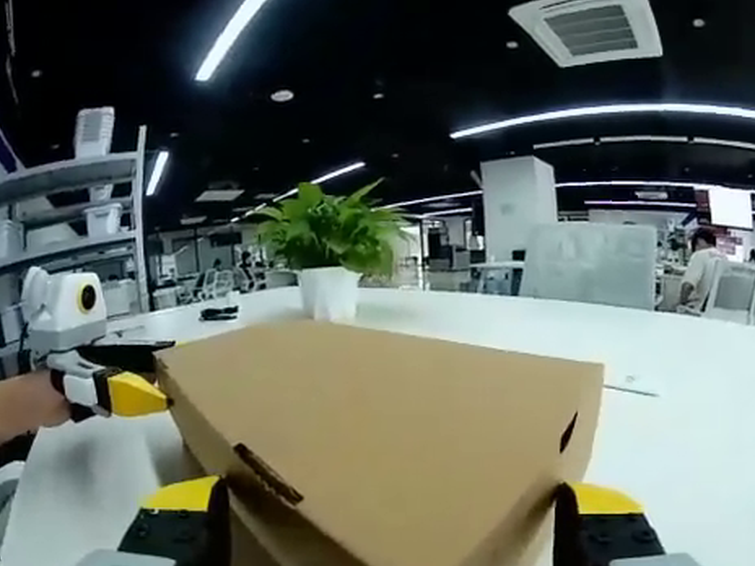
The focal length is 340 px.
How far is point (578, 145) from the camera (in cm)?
382.0
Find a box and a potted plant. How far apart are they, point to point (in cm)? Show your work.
Box: pixel (392, 464), depth ≈ 9.5 cm
Potted plant: pixel (336, 239), depth ≈ 73.7 cm
Difference in the image plane ≈ 26.0 cm
Depth difference = 73.7 - 9.5 = 64.2 cm
Straight-line distance = √(difference in the image plane² + depth difference²) = √(26.0² + 64.2²) = 69.3 cm
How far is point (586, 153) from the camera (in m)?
4.054
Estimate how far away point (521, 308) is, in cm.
82.7
